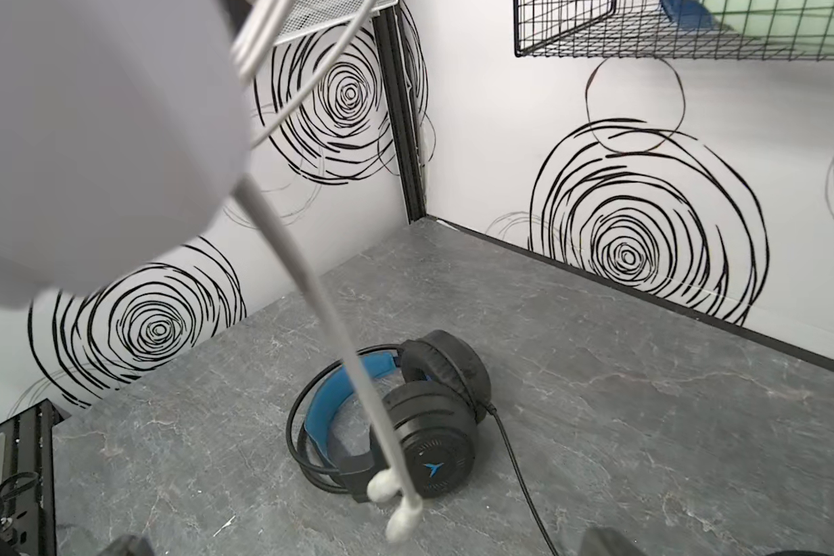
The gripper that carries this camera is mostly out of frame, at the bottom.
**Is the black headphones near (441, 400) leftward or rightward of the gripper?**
From what I can see, right.

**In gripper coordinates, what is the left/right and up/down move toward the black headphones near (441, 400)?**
It's 0.070 m to the right and 0.168 m down.

